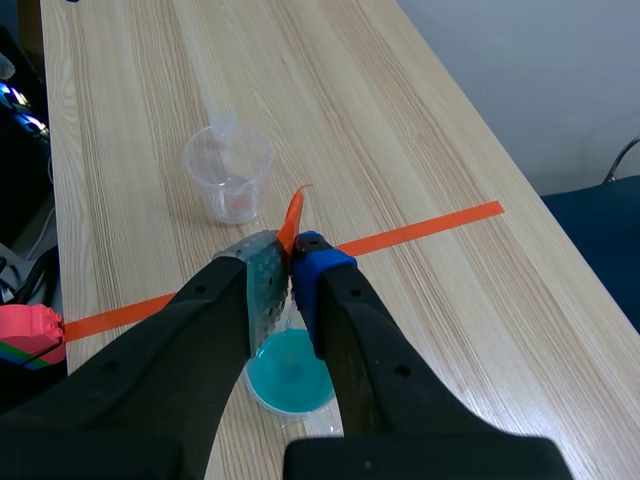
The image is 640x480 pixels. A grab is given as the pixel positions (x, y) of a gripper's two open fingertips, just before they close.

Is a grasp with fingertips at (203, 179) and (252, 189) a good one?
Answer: No

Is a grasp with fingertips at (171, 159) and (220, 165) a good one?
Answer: Yes

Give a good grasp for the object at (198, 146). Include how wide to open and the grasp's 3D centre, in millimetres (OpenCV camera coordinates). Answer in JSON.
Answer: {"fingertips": [[240, 179], [289, 190]], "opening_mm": 55, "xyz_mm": [-66, -57, 426]}

